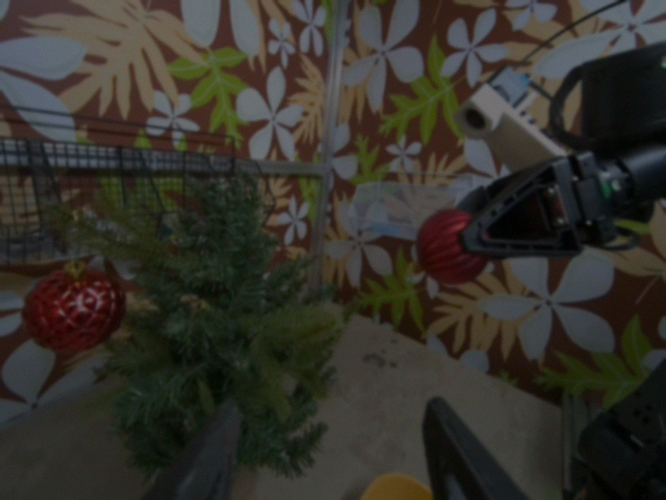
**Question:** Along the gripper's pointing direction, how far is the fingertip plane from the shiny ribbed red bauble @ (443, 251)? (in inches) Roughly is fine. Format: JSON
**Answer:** {"value_in": 6}

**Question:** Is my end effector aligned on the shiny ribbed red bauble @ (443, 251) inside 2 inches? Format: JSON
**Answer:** {"value": false}

